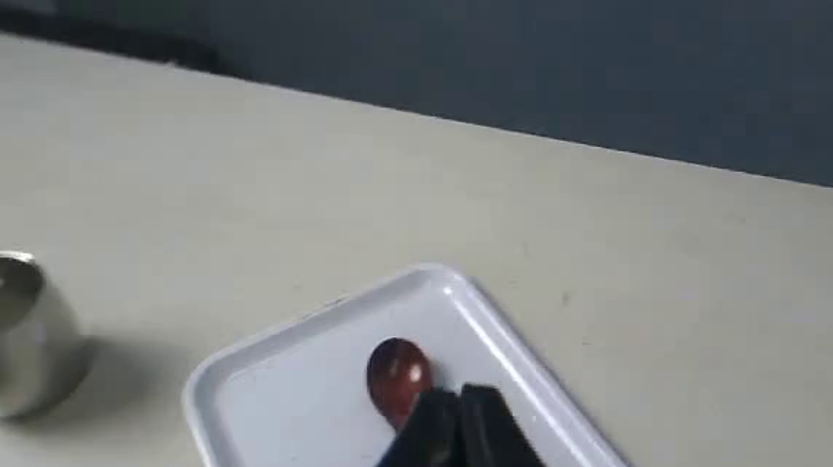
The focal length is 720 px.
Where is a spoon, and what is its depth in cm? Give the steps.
Pixel: (399, 377)
Opposite edges: (375, 405), (418, 347)
Apparent size = sqrt((418 - 375)^2 + (405 - 347)^2) = 72 px
Physical size ≈ 4.4 cm
Depth = focal length * physical size / apparent size = 720 * 4.4 / 72 = 44.0 cm
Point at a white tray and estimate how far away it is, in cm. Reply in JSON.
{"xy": [289, 429], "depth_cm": 42.6}
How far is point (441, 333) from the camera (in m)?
0.477
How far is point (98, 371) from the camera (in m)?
0.458
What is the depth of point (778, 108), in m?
0.772
